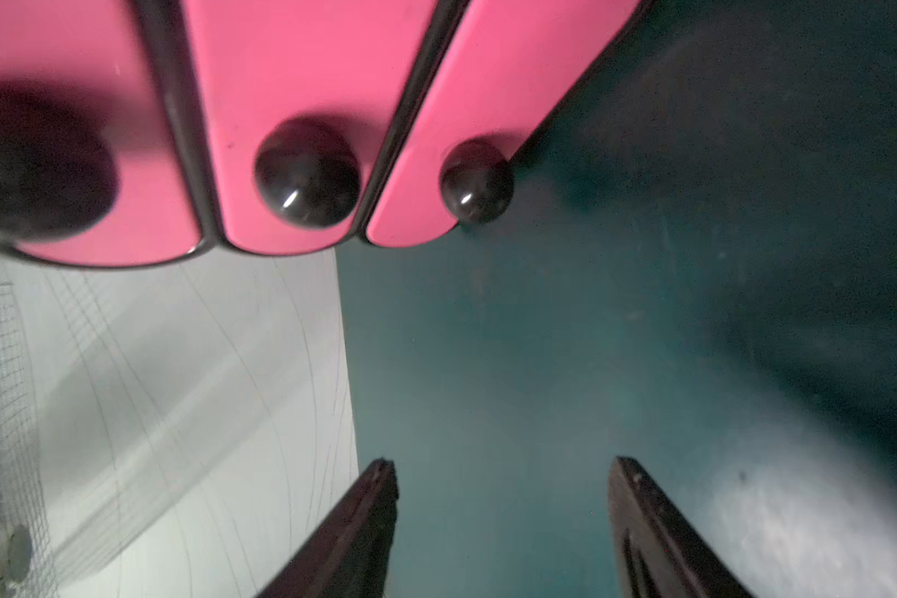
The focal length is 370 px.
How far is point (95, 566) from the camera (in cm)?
46.4
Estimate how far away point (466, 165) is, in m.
0.135
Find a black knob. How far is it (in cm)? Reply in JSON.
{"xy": [307, 179], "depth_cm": 10.4}
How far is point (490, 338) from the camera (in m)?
0.214
